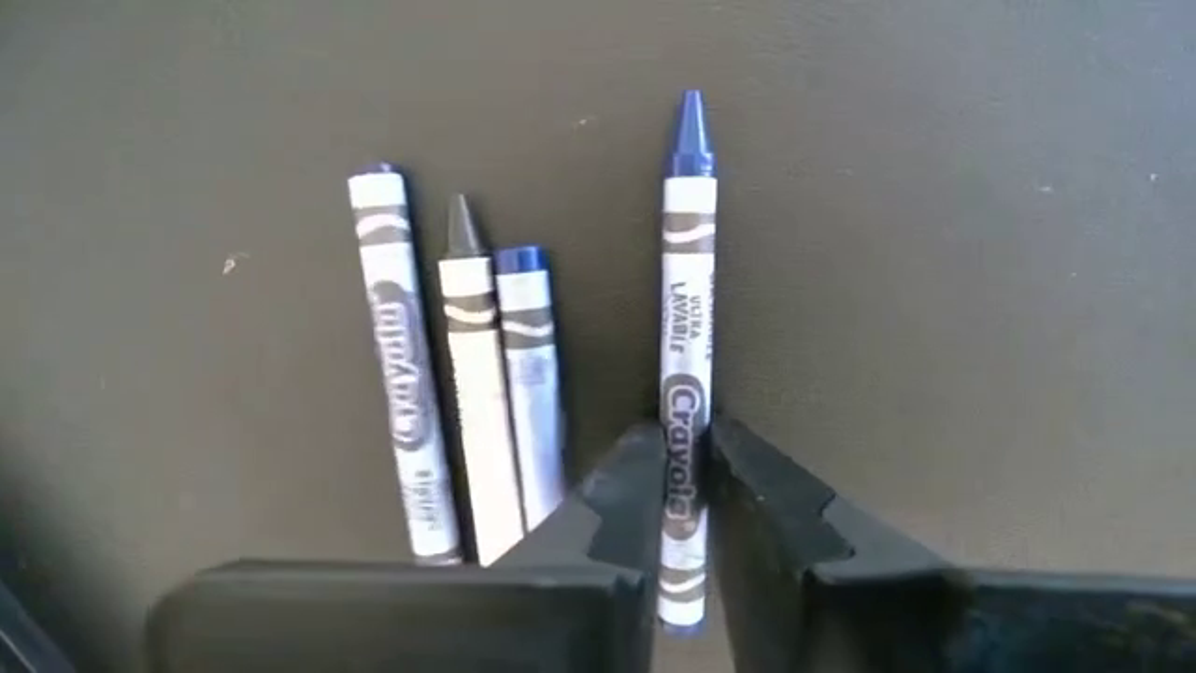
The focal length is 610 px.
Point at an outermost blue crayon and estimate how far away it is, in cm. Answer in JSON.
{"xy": [692, 184], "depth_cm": 9.2}
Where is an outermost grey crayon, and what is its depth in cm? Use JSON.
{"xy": [376, 187], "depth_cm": 9.6}
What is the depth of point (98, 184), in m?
0.102
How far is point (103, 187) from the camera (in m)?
0.103
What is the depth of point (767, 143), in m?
0.097
